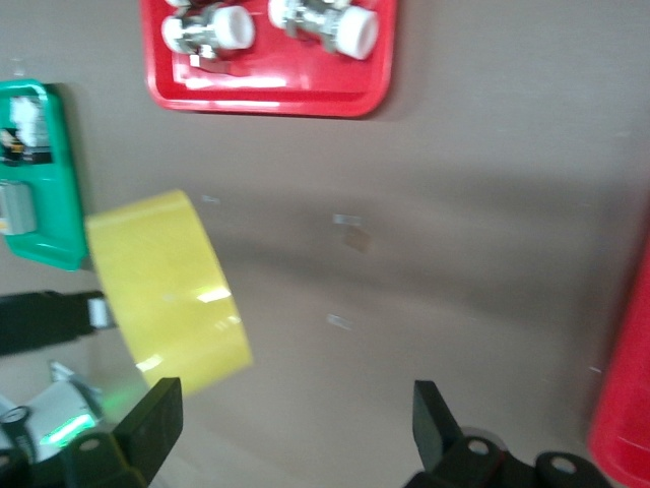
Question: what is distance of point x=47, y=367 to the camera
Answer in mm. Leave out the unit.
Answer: 954

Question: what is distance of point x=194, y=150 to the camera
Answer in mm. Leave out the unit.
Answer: 537

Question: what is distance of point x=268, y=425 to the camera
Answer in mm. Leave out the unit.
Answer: 607

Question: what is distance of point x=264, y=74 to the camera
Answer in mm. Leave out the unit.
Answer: 453

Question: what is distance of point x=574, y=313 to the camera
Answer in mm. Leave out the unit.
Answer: 357

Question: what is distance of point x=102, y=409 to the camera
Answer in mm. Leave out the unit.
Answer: 868

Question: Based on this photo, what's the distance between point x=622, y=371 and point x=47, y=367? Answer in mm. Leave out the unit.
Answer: 1142

